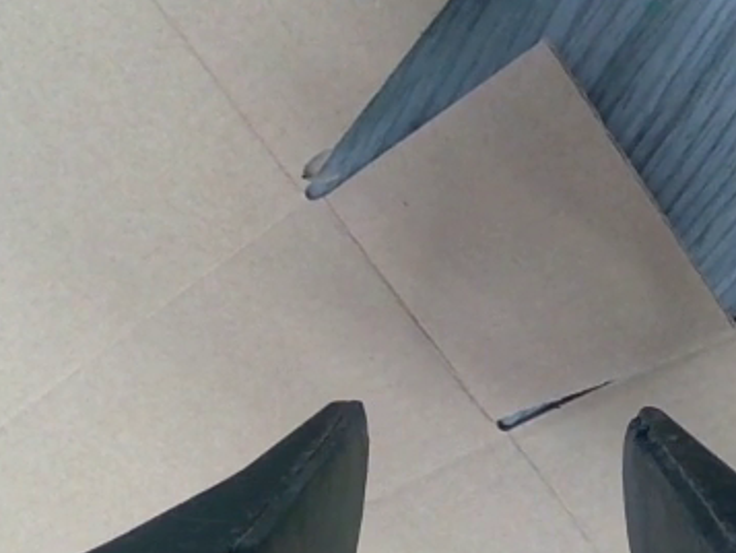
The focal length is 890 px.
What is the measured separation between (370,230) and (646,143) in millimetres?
54

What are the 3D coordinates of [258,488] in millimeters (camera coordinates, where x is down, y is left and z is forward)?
(25, 12, 106)

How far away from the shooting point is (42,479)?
0.789 ft

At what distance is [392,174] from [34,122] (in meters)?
0.077

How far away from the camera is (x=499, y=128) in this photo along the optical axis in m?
0.151

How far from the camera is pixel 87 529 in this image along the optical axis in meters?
0.242

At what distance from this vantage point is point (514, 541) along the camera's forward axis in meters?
0.186

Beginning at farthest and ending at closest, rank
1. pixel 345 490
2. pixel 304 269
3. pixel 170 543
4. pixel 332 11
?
1. pixel 304 269
2. pixel 332 11
3. pixel 345 490
4. pixel 170 543

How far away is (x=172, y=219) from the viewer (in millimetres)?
188

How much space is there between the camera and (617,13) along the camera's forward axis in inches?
5.35

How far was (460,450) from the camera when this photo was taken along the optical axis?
182 millimetres

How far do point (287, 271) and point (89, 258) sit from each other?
0.048 meters

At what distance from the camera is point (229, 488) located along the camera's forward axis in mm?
107

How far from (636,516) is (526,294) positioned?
0.158 ft

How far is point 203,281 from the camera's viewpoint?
0.628ft

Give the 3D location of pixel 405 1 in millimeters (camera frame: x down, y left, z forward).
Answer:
(-45, -7, 149)

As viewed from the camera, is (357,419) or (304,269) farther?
(304,269)

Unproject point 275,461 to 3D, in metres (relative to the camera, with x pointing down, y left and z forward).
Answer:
(0.024, 0.012, 0.118)

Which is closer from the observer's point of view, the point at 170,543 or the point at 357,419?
the point at 170,543

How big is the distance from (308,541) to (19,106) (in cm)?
12.3

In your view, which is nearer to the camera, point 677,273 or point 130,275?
point 677,273

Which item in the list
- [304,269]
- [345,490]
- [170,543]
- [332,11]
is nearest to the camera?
[170,543]
